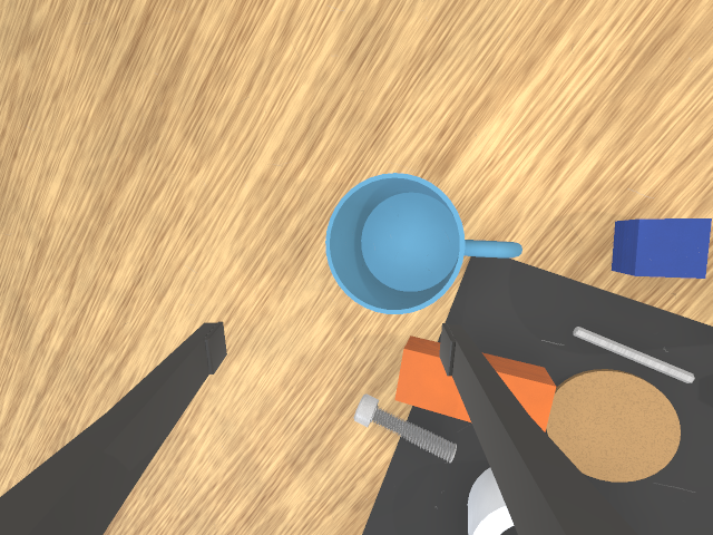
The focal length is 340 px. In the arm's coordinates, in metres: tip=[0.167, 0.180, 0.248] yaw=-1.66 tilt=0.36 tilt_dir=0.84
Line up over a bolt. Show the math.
Bolt: at (411, 430)
Going straight down, the gripper lands at: (397, 287)
Gap right in the image ≈ 0.017 m
Gap up in the image ≈ -0.120 m
Image right, in the arm's axes = (cos(yaw), sin(yaw)) = (cos(-1.66), sin(-1.66)) = (-0.089, -0.996)
Image up, in the arm's axes = (-sin(yaw), cos(yaw)) = (0.996, -0.089)
Move = gap right × image right + gap up × image up = 0.017 × (-0.089, -0.996) + (-0.120) × (0.996, -0.089) = (-0.121, -0.006) m
Target = tip + move = (0.167, 0.180) + (-0.121, -0.006) = (0.046, 0.174) m
Distance to move = √((-0.121)² + (-0.006)²) = 0.121 m
Lined up already (within 0.02 m)? 0.121 ≥ 0.02, so no
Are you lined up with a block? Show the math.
Block: at (441, 390)
Going straight down, the gripper lands at: (397, 287)
Gap right in the image ≈ 0.042 m
Gap up in the image ≈ -0.072 m
Image right, in the arm's axes = (cos(yaw), sin(yaw)) = (cos(-1.66), sin(-1.66)) = (-0.089, -0.996)
Image up, in the arm's axes = (-sin(yaw), cos(yaw)) = (0.996, -0.089)
Move = gap right × image right + gap up × image up = 0.042 × (-0.089, -0.996) + (-0.072) × (0.996, -0.089) = (-0.075, -0.035) m
Target = tip + move = (0.167, 0.180) + (-0.075, -0.035) = (0.092, 0.145) m
Distance to move = √((-0.075)² + (-0.035)²) = 0.083 m
Lined up (within 0.02 m)? 0.083 ≥ 0.02, so no
